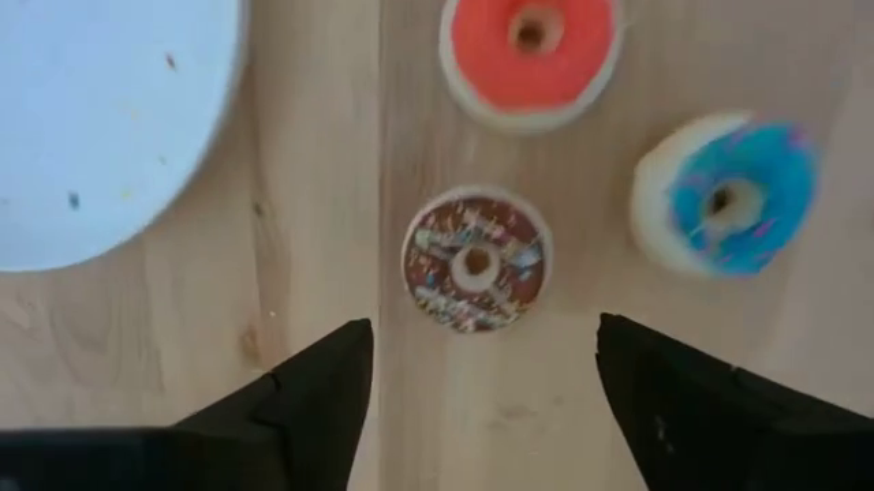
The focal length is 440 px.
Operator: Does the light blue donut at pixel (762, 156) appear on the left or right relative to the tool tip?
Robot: It's right for the light blue donut at pixel (762, 156).
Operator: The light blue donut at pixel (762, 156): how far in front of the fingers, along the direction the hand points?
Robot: 2.8 centimetres or so.
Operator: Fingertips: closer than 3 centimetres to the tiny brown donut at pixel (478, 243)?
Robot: nope
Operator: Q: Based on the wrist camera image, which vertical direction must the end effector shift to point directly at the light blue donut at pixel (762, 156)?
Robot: I'd say up.
